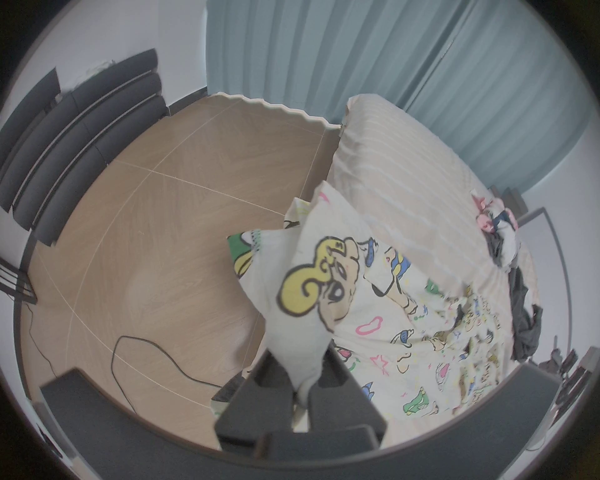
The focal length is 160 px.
Can you tell how far point (184, 302) is from the camera (centimeters)? Leave out the unit.
48
Which is the far one, point (167, 237) or point (436, 228)?
point (167, 237)
What's the z-distance of point (161, 307) from the camera (centimeters)? Leave out the unit.
44
Tell me the distance between the camera and point (428, 272). Use centimeters. Leave out the unit.
24
Along the viewing direction, how far away is point (411, 109) (centimeters)? Leave out the unit.
84
Along the viewing direction, how far away is point (237, 355) (centimeters)? Leave out the unit.
46
